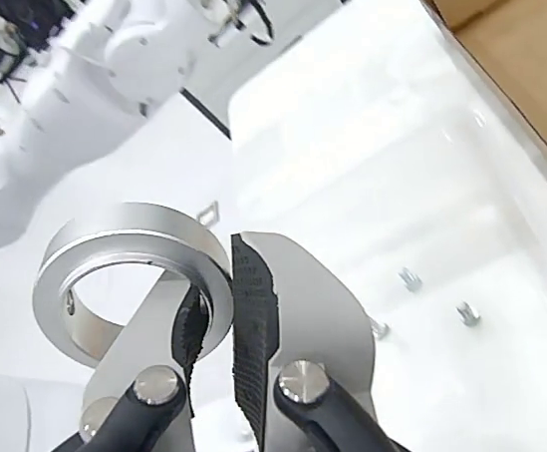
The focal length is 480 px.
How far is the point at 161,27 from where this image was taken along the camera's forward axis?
41.1 cm

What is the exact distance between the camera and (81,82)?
17.11 inches

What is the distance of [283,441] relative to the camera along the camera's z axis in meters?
0.083

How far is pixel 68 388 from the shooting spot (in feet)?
1.371

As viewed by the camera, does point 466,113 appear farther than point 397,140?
No

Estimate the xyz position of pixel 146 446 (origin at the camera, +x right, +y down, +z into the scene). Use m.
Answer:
(-0.022, 0.038, 0.078)

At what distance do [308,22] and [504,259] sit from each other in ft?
2.621

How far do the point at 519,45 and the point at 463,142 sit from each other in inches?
4.29

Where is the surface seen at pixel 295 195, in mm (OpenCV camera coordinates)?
(18, -33, 551)

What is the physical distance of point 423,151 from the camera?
18.00 inches

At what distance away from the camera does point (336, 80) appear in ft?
2.022

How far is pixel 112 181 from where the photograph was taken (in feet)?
8.929

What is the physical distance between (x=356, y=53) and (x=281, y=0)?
43.4 centimetres

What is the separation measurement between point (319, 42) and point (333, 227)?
1.100 feet

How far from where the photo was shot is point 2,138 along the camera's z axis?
509mm

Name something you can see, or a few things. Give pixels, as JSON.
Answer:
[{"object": "silver metal ring", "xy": [123, 278]}]

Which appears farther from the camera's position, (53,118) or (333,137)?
(333,137)

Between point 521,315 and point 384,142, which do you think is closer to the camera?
point 521,315
